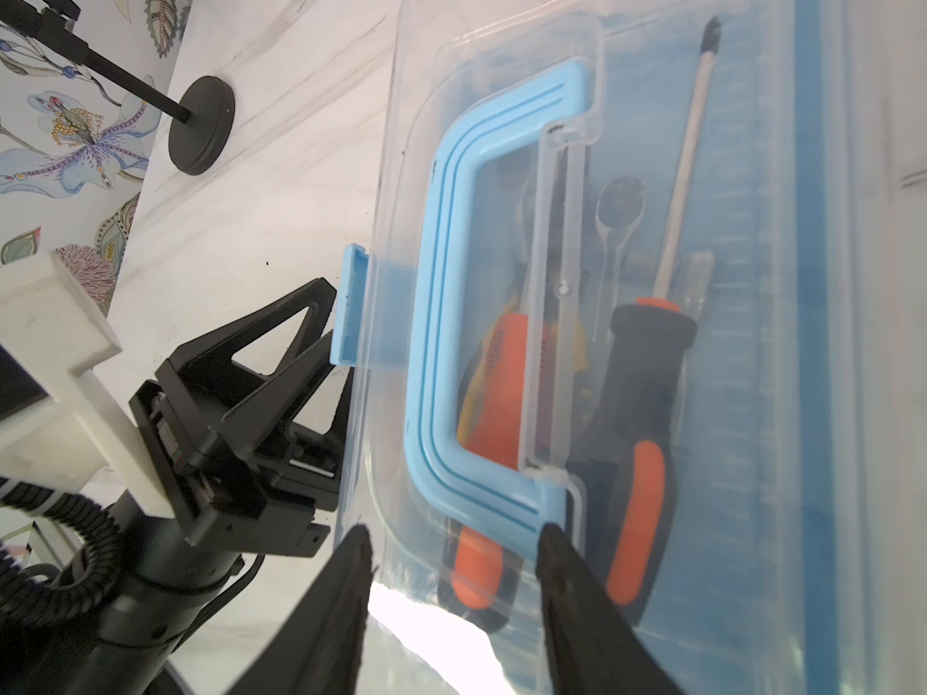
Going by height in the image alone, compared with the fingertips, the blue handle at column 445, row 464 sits higher.
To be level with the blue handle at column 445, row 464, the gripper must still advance 34 mm.
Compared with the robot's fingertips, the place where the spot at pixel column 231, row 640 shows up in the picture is lower.
